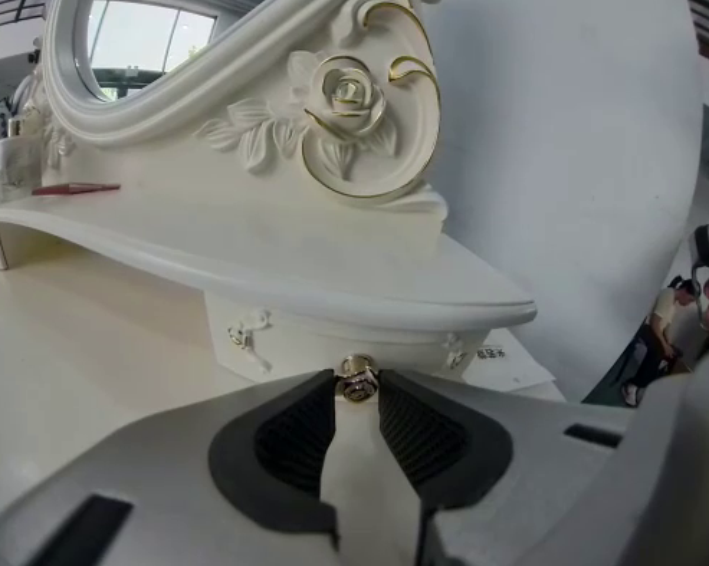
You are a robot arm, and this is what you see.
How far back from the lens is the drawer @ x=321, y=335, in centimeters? Approx. 10.4 cm.
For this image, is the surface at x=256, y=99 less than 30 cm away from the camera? Yes.
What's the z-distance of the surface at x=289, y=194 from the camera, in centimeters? Approx. 17.4 cm.
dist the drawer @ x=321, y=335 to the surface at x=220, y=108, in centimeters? Approx. 20.7 cm.
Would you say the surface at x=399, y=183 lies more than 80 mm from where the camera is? Yes.
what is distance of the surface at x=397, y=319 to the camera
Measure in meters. Approx. 0.080 m.
